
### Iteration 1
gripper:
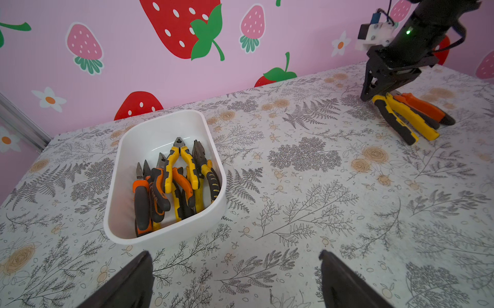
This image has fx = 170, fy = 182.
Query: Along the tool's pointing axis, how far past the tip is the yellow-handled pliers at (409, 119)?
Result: Roughly 26.7 cm
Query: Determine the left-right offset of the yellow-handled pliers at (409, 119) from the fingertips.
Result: Right 32.6 cm

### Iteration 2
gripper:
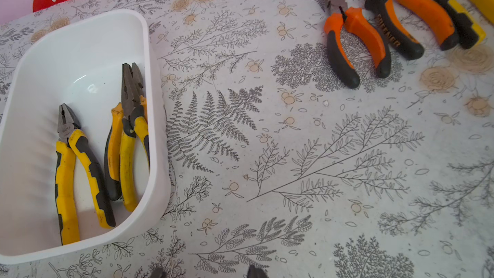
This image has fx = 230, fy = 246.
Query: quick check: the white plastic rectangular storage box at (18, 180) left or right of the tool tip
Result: Left
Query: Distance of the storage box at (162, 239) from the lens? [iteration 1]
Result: Roughly 21.1 cm
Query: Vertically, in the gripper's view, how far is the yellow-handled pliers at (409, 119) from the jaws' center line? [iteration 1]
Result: Up 0.2 cm
